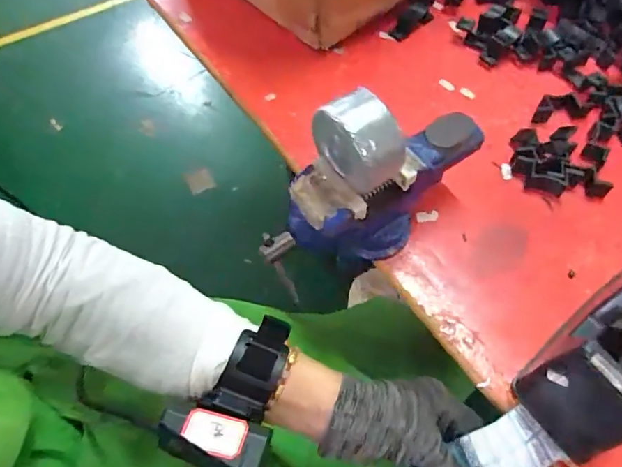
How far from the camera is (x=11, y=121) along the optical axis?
154.8 cm

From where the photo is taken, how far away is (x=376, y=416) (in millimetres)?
321

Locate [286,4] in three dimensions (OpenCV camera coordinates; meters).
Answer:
(-0.024, -0.246, 0.520)

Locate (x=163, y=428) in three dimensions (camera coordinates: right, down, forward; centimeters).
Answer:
(-8.9, 12.0, 32.0)

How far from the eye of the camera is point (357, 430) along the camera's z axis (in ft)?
1.07

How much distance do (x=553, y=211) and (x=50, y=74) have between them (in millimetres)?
1662

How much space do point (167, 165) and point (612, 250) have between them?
4.368 ft

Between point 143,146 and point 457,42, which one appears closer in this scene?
point 457,42

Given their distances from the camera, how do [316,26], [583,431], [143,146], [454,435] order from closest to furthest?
[583,431], [454,435], [316,26], [143,146]

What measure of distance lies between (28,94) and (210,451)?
159.5cm

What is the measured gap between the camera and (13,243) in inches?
12.59

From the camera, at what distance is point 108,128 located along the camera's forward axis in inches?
62.79

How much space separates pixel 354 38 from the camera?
548 mm

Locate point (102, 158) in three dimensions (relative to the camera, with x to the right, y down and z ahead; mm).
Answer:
(-619, -230, 1553)

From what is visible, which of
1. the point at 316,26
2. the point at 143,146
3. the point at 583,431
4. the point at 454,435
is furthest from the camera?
the point at 143,146

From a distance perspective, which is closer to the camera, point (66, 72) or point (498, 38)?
point (498, 38)

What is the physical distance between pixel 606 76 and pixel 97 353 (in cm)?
55.8

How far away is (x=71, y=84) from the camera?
1634 millimetres

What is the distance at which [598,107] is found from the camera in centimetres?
48.2

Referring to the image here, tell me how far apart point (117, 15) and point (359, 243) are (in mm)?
1639

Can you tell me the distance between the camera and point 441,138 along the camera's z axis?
14.87 inches

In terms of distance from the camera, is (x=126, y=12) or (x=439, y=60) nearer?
(x=439, y=60)

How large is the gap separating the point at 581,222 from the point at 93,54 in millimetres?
1663
